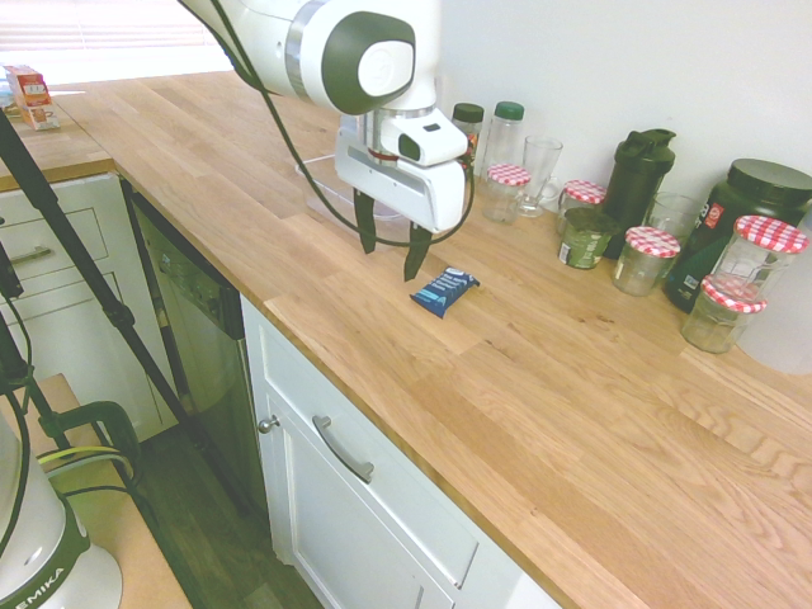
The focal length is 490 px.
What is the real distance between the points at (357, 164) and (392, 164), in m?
0.066
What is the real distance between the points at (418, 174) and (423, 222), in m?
0.056
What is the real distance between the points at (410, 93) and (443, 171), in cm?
8.5
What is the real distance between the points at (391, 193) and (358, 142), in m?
0.076
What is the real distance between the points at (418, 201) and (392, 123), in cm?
8.8
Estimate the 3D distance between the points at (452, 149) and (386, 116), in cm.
7.7
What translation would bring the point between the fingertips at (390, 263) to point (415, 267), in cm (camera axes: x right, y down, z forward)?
3.4, 0.8, -4.2
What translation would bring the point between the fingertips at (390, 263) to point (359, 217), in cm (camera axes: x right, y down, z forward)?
-4.1, -6.1, -0.9
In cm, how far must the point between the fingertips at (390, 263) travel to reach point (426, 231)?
9.7
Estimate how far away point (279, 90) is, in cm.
47.9
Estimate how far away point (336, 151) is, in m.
0.638
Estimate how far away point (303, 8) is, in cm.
42.3
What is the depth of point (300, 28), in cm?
41.9
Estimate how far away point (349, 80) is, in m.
0.420
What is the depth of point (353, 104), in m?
0.440
